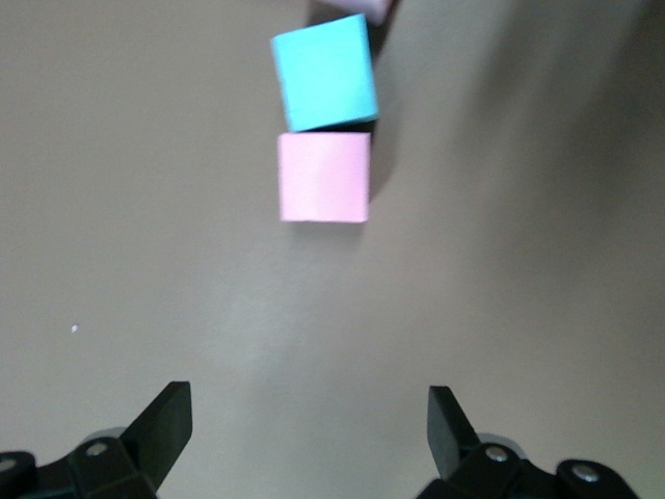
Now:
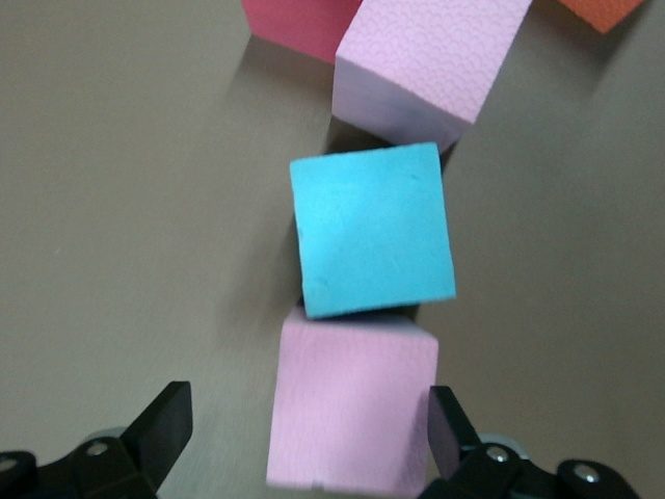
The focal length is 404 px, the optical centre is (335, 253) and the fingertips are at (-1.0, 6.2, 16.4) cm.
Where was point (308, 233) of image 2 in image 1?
[289, 81]
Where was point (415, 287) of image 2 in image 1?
[352, 110]
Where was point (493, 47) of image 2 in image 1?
out of view
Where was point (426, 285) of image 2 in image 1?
[358, 108]
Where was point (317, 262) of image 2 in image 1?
[295, 99]
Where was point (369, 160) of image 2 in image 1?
[321, 30]
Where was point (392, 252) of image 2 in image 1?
[338, 89]
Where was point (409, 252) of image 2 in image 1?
[348, 88]
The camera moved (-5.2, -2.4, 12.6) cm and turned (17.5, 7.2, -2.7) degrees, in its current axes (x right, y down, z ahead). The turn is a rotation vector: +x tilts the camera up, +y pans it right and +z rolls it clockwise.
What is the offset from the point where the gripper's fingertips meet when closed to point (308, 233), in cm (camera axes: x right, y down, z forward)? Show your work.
Same point in image 1: (289, 81)
Lens distortion: small
Corrected for the turn = (289, 81) rotated by (-17.5, -7.2, 2.7) degrees = (247, 209)
Parallax in x = 247 - 308 = -61 px
Pixels from centre = 247 - 335 = -88 px
Depth = (focal length * move right - pixels from centre * move ahead) / parallax = (404 * (-5.2) - (-88) * 12.6) / (-61) = (-2100.8 - (-1108.8)) / (-61) = -992 / (-61) = 16.3 cm
Right of the camera = (x - centre x) * depth / focal length = (308 - 335) * 16.3 / 404 = -1.1 cm
Down from the camera = (y - centre y) * depth / focal length = (233 - 253) * 16.3 / 404 = -0.8 cm
Offset = (right, down, depth) - fingertips = (-1.1, -0.8, 16.3) - (-1.0, 6.2, 16.4) = (-0.1, -7.0, -0.1) cm
Would closing now pinch that exact spot? no
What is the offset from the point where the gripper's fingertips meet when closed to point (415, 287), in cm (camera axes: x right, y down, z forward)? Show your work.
Same point in image 1: (352, 110)
Lens distortion: small
Corrected for the turn = (352, 110) rotated by (-17.5, -7.2, 2.7) degrees = (305, 239)
Parallax in x = 305 - 415 = -110 px
Pixels from centre = 305 - 335 = -30 px
Depth = (focal length * move right - pixels from centre * move ahead) / parallax = (404 * (-5.2) - (-30) * 12.6) / (-110) = (-2100.8 - (-378)) / (-110) = -1722.8 / (-110) = 15.7 cm
Right of the camera = (x - centre x) * depth / focal length = (415 - 335) * 15.7 / 404 = 3.1 cm
Down from the camera = (y - centre y) * depth / focal length = (287 - 253) * 15.7 / 404 = 1.3 cm
Offset = (right, down, depth) - fingertips = (3.1, 1.3, 15.7) - (-1.0, 6.2, 16.4) = (4.1, -4.9, -0.7) cm
Would closing now pinch that exact spot? no
